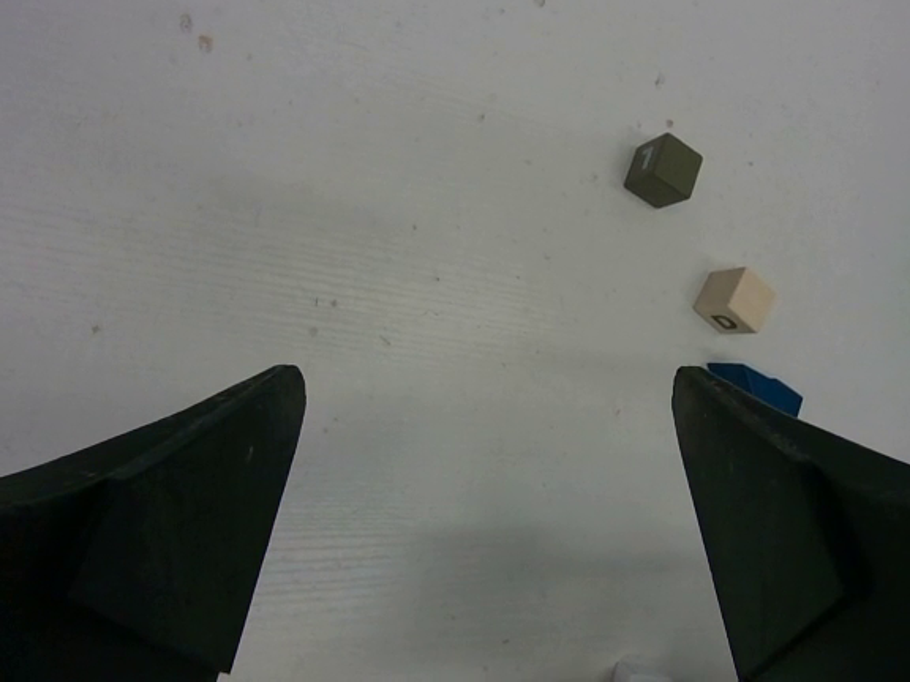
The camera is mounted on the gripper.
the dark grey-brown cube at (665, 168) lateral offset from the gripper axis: 9.5 cm right.
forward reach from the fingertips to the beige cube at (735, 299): 16.6 cm.
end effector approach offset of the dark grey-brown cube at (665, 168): 21.1 cm.
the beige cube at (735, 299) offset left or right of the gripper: 14.0 cm right.
